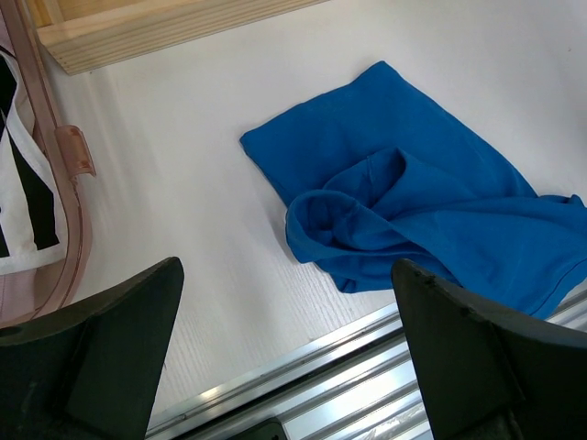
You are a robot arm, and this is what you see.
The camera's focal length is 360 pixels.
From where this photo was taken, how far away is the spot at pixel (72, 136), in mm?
235 mm
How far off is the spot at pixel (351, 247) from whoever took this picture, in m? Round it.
0.33 m
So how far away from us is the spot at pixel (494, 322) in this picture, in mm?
83 mm
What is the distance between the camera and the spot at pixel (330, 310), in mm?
358 mm
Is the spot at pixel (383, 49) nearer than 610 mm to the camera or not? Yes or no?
yes
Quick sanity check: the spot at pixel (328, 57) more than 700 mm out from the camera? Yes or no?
no
